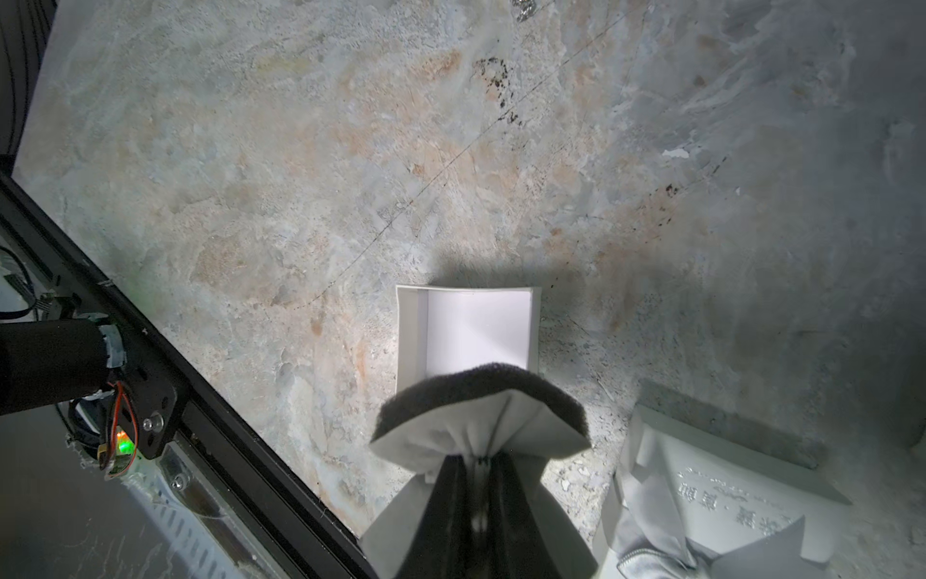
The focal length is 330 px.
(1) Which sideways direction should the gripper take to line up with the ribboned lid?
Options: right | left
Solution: right
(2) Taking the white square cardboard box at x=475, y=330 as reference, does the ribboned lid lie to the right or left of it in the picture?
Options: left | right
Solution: right
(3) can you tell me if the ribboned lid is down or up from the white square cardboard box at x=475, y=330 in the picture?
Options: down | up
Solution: down
